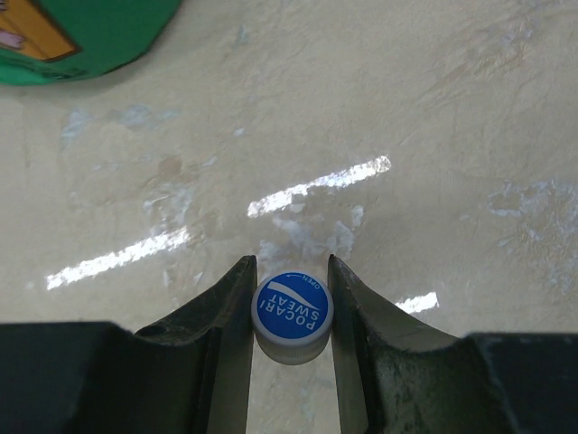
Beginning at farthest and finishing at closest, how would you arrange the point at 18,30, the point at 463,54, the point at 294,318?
the point at 463,54, the point at 18,30, the point at 294,318

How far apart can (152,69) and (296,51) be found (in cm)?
8.1

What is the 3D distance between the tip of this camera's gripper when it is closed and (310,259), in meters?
0.048

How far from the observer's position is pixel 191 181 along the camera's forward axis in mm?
199

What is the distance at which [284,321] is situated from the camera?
109mm

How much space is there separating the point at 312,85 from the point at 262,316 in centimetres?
13.3

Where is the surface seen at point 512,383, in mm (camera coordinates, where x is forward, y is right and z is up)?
(31, 19, -14)

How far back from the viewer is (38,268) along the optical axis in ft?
0.678

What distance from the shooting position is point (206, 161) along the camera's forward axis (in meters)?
0.198

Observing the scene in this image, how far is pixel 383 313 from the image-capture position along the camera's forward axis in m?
0.089

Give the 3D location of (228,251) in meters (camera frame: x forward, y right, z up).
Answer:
(0.199, -0.038, -0.016)

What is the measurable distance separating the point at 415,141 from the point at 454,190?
3.4 centimetres

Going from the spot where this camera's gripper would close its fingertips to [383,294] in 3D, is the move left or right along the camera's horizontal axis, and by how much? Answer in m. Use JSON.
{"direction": "right", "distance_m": 0.049}

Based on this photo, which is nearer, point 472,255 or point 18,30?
point 18,30

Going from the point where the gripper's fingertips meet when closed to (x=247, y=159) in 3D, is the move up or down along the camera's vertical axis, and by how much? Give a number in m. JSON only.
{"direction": "up", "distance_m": 0.053}

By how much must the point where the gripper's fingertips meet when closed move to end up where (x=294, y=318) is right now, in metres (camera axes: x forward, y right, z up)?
(-0.040, 0.001, -0.012)

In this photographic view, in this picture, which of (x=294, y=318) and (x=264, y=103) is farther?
(x=264, y=103)

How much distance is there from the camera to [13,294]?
0.208 metres

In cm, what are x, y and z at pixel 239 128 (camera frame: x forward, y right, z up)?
(19.6, -3.1, 5.2)

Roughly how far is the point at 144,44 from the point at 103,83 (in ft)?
0.117

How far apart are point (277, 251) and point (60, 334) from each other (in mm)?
164

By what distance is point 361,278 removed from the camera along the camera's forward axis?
195 millimetres

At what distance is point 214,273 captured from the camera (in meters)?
0.200

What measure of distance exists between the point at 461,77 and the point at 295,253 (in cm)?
13.0

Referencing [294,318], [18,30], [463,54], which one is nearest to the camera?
[294,318]

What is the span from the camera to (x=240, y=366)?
0.335 ft
